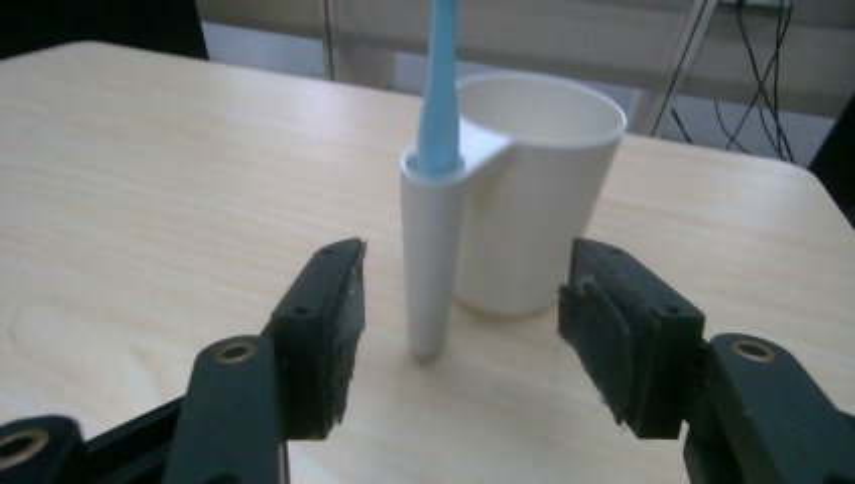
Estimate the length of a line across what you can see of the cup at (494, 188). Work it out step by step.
Physical span ≈ 14.2 cm
Edges: (427, 357), (541, 74)
Span in pixels = √((541 − 427)² + (357 − 74)²) = 305 px
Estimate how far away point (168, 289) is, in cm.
22.7
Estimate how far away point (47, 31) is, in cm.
111.1
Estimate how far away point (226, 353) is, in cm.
6.7
